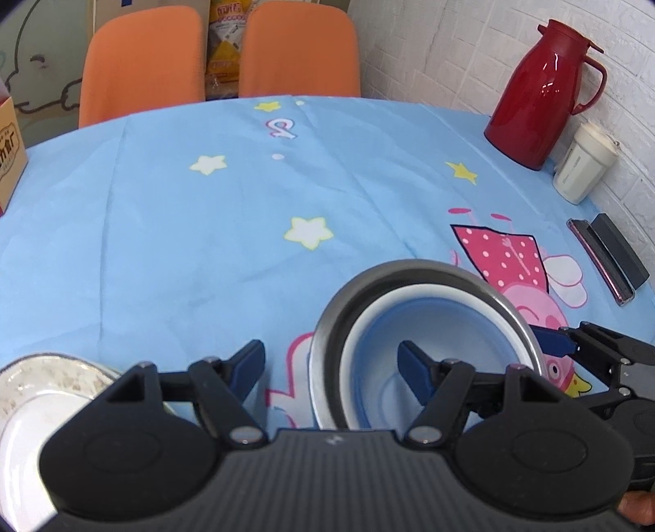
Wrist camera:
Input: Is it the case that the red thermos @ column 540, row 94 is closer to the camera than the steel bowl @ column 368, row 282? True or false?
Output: False
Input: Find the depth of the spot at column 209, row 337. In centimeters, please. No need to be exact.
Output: Approximately 17 cm
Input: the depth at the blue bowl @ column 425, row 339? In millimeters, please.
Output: Approximately 156 mm
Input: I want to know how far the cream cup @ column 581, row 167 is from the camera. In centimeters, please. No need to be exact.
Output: Approximately 37 cm
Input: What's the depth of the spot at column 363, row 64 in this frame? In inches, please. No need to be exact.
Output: Approximately 38 in
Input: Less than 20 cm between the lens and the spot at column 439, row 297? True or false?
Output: True
